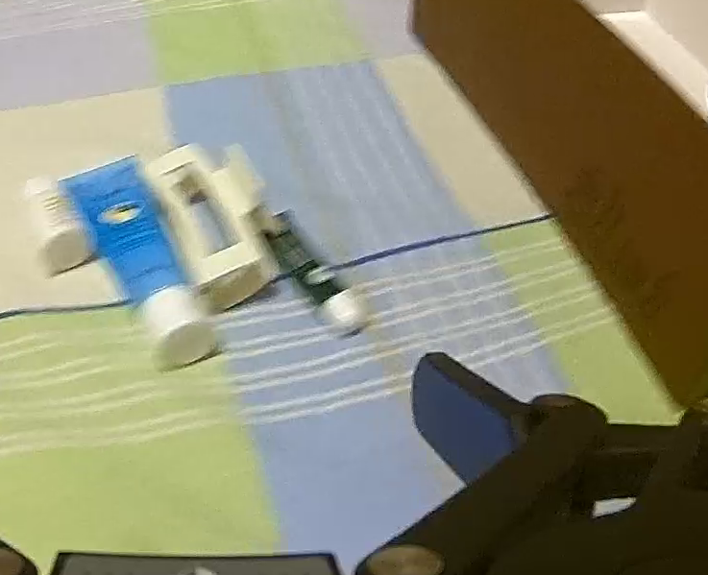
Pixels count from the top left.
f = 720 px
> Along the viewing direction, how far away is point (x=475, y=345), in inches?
About 13.0 in from the camera.
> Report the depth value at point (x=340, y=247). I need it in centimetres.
The depth is 36.3 cm.
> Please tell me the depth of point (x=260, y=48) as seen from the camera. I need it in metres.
It's about 0.477 m away.
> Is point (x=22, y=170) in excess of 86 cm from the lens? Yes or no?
No.
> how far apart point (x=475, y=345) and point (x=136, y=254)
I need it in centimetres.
Just about 16.3 cm.
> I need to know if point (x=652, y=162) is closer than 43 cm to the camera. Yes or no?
Yes.
